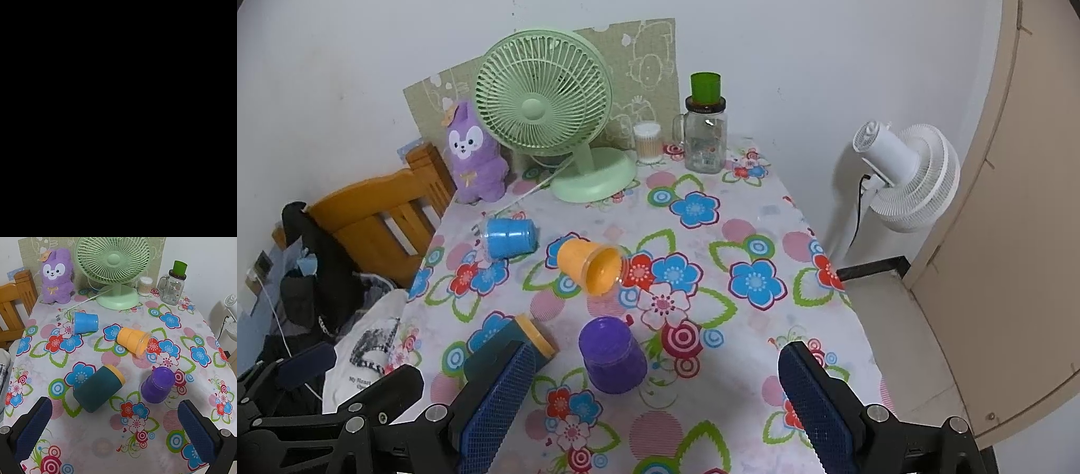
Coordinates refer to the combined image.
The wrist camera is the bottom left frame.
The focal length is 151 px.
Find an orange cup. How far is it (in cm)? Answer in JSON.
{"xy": [133, 341], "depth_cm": 38.2}
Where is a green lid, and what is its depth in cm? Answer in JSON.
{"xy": [180, 268], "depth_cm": 45.5}
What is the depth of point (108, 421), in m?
0.316
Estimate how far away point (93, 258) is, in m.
0.348
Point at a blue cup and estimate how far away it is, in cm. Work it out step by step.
Pixel: (86, 323)
Edge pixels: (85, 313), (85, 333)
Size in the image = 333 − 313 = 20 px
Real size ≈ 6.1 cm
Depth = focal length × real size / size in the image = 151 × 6.1 / 20 = 46.1 cm
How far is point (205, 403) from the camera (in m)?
0.341
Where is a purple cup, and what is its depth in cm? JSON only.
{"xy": [157, 385], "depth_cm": 28.9}
